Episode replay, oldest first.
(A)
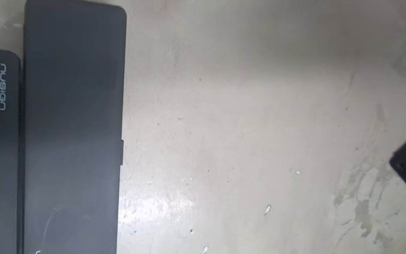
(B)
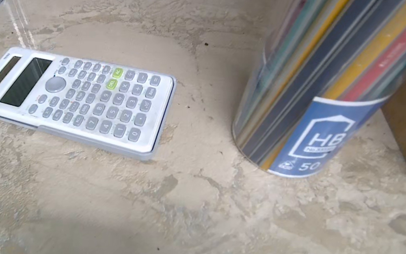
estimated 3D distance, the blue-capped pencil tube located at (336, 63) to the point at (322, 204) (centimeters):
9.4
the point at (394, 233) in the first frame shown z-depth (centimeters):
44.5
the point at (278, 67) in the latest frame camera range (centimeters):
16.6
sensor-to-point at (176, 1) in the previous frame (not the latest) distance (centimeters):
23.4
